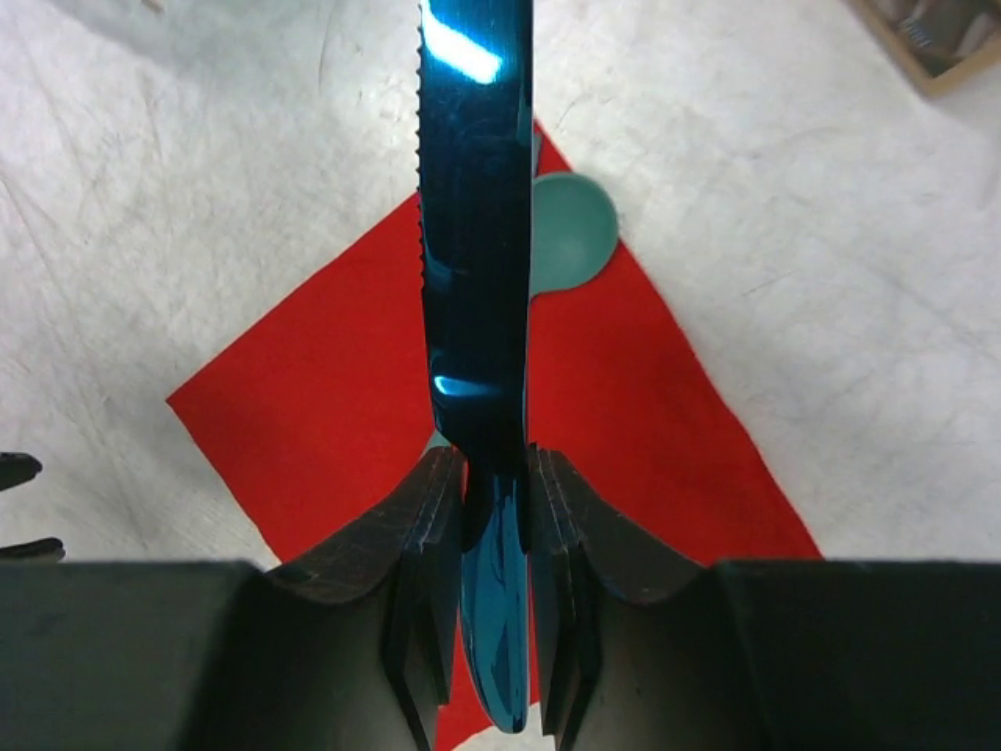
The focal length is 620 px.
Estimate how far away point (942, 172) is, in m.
0.209
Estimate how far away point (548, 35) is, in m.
0.224
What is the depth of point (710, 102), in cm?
21.8
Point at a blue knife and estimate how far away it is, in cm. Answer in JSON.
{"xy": [474, 116], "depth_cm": 9.9}
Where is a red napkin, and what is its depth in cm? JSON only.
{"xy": [310, 413], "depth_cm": 26.4}
